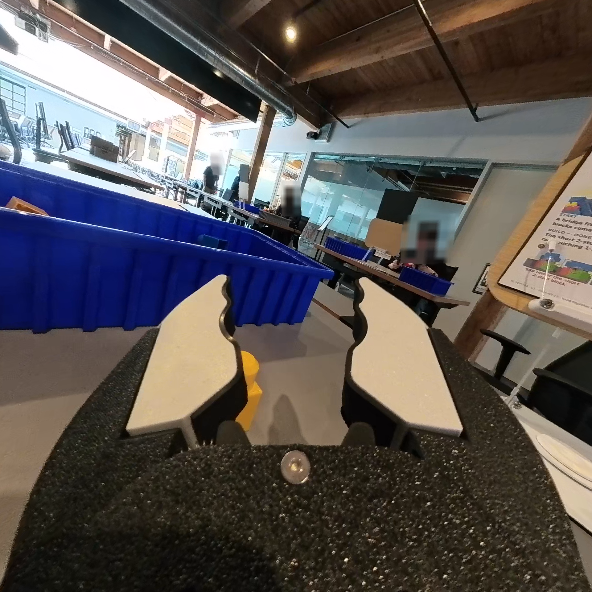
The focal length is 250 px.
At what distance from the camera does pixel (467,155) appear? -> Close to 3.384m.
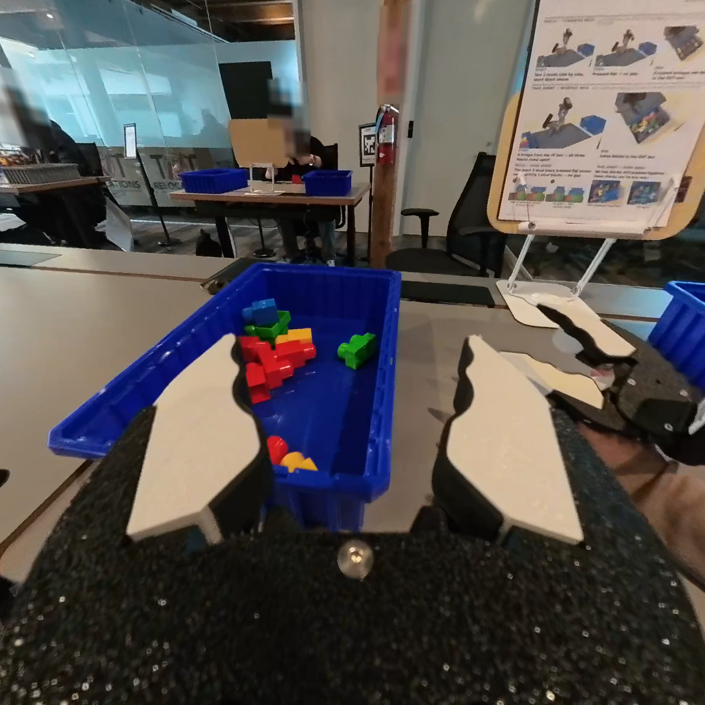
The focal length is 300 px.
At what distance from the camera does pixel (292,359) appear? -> Close to 0.442m.
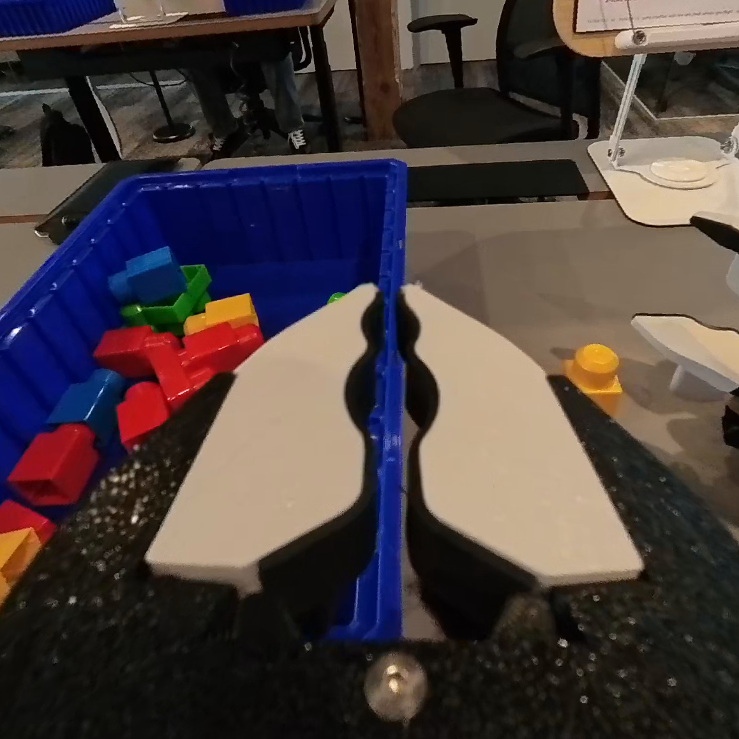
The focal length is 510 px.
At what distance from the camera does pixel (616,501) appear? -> Close to 0.073m.
